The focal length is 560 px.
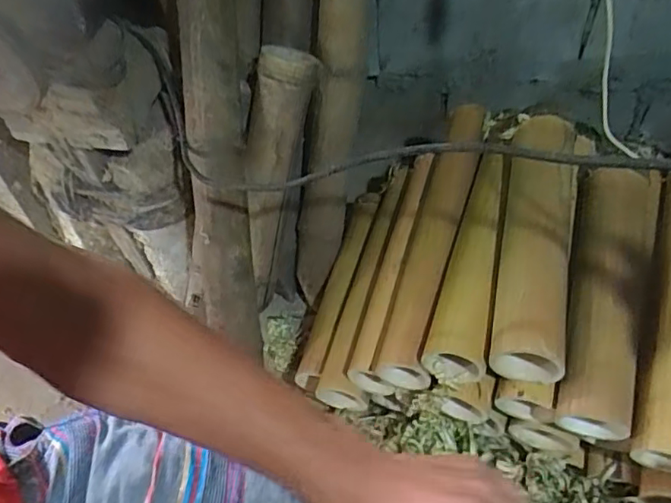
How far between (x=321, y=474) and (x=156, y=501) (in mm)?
152

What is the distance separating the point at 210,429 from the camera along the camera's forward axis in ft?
1.136

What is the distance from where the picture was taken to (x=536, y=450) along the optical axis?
0.687 metres

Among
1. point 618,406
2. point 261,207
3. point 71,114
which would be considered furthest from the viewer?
point 261,207

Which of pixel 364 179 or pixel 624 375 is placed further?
pixel 364 179

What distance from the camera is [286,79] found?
26.62 inches

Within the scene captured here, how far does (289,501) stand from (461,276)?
13.68 inches

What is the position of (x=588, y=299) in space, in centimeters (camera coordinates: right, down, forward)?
(27.4, 5.2, 60.4)

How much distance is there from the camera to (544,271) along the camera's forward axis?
0.590m

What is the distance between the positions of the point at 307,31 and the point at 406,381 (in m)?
0.435

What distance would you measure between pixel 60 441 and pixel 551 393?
467 mm

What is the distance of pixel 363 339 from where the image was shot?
726 millimetres

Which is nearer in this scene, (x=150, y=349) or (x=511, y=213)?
(x=150, y=349)

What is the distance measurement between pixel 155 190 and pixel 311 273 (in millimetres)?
279

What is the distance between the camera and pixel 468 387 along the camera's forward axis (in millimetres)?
630

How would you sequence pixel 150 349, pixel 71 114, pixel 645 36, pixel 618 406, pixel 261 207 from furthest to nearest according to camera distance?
pixel 645 36 → pixel 261 207 → pixel 71 114 → pixel 618 406 → pixel 150 349

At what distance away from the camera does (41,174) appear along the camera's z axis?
77.5 cm

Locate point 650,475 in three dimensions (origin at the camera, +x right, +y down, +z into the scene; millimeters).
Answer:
(336, 239, 596)

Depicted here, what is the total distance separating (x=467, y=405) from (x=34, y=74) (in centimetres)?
57.7

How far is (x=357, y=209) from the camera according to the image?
37.07 inches

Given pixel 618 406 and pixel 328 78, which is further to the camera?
pixel 328 78

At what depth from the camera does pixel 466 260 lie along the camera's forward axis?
687 mm

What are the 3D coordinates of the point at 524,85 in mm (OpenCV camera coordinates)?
(373, -327, 1099)
